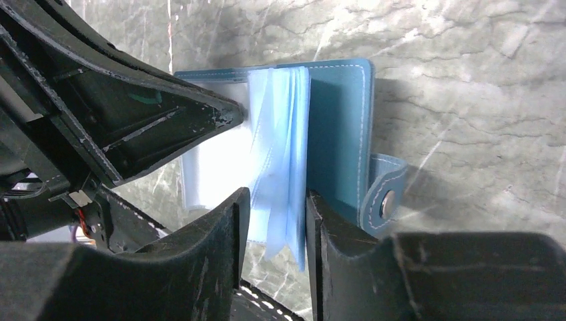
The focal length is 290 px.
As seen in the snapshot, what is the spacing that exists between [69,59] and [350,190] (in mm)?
145

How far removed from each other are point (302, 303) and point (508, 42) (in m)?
0.192

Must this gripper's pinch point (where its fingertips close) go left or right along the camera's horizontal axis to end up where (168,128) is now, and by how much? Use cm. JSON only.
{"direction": "left", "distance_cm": 6.4}

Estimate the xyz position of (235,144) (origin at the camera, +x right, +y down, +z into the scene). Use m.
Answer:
(-0.035, -0.010, 0.192)

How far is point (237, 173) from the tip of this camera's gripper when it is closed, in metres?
0.056

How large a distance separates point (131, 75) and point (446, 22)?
14.7 cm

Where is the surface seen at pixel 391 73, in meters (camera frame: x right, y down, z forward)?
(0.049, -0.040, 0.136)

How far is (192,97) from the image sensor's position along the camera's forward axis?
165 millimetres

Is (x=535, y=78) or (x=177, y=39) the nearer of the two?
(x=535, y=78)

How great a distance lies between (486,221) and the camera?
0.418ft

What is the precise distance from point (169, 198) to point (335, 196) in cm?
19.0

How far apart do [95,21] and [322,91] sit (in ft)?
0.864

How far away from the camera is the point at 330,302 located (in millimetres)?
64

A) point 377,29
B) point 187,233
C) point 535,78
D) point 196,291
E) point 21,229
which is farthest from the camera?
point 21,229

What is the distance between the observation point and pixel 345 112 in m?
0.135

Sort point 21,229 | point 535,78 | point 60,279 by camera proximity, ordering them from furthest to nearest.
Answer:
point 21,229 > point 535,78 > point 60,279

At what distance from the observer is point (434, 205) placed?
0.139 meters

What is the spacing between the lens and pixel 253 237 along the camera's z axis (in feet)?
0.540

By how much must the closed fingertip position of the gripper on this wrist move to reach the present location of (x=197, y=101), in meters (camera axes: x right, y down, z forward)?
(-0.047, -0.052, 0.019)

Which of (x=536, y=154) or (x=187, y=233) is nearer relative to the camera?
(x=187, y=233)

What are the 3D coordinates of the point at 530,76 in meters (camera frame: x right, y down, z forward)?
(0.091, -0.031, 0.108)

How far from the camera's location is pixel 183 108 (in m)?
0.167

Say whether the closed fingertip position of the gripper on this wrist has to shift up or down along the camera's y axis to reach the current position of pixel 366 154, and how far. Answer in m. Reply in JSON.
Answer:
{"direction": "up", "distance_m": 0.021}

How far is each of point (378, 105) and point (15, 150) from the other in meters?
0.170

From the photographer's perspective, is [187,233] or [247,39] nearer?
[187,233]

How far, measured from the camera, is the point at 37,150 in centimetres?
13.2

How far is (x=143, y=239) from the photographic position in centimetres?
32.7
